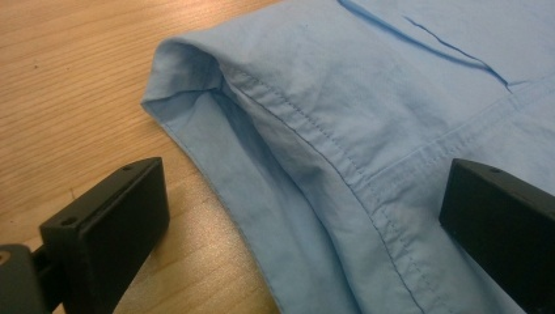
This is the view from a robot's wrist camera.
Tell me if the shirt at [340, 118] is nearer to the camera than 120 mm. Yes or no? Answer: Yes.
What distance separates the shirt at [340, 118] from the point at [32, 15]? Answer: Around 162 mm.
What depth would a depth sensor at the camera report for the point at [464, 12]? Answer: Around 140 mm.
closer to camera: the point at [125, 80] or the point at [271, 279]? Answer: The point at [271, 279].
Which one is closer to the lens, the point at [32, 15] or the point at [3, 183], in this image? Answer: The point at [3, 183].
